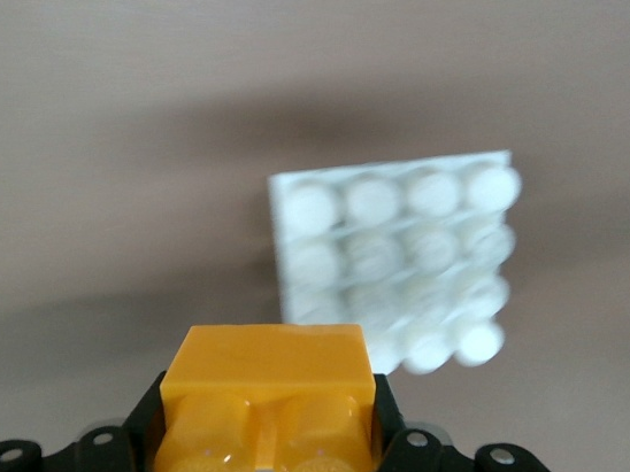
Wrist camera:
What is the distance between the camera and the yellow block at (268,404)?

126mm

Find the distance between the spot at pixel (489,234) and the camera.

245mm

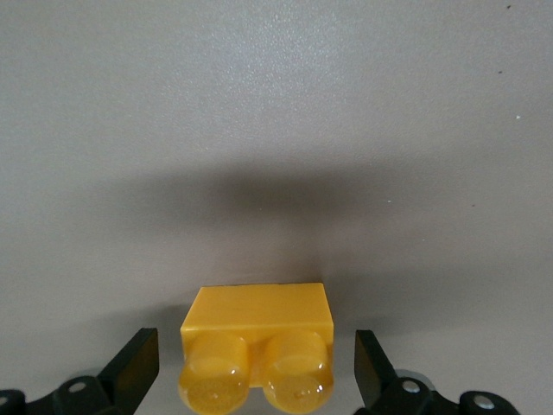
What is the distance between the camera and the spot at pixel (157,247)?

164mm

Find the distance between the yellow block at (257,344) and the camera.

132mm

